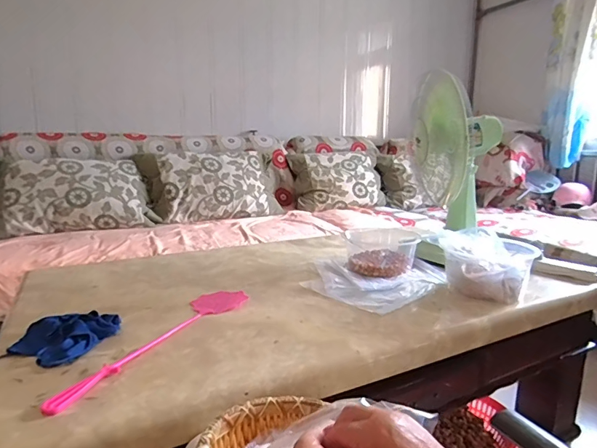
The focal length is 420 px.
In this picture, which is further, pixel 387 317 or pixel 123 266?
pixel 123 266

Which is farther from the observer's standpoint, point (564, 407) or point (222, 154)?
point (222, 154)

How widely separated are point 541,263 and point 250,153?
194.2 cm

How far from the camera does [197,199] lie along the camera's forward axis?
243.4 cm

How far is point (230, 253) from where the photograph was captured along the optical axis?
4.660 feet

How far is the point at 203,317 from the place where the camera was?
2.991 ft

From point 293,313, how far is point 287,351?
0.180 metres

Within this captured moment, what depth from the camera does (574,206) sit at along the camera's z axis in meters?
2.424

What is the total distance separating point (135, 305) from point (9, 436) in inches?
17.66

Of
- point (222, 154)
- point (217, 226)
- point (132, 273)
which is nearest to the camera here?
point (132, 273)

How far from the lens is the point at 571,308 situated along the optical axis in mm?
1036

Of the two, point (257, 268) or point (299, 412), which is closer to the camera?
point (299, 412)

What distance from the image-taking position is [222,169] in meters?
2.539

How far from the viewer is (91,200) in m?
2.139

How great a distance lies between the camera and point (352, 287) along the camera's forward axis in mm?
1080

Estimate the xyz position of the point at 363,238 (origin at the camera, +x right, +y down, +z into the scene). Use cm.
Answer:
(24.5, 5.3, 157.2)

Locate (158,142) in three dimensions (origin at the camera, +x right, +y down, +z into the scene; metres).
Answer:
(-0.843, -0.496, 2.582)

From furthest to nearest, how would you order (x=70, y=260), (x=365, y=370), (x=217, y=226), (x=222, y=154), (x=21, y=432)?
(x=222, y=154) > (x=217, y=226) > (x=70, y=260) > (x=365, y=370) > (x=21, y=432)

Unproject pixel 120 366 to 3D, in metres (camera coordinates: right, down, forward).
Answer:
(-0.298, 0.238, 0.716)

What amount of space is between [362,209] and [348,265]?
156.2 cm

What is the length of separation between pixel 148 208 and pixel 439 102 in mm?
1649

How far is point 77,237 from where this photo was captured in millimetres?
1944

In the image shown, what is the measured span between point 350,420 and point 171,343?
500mm
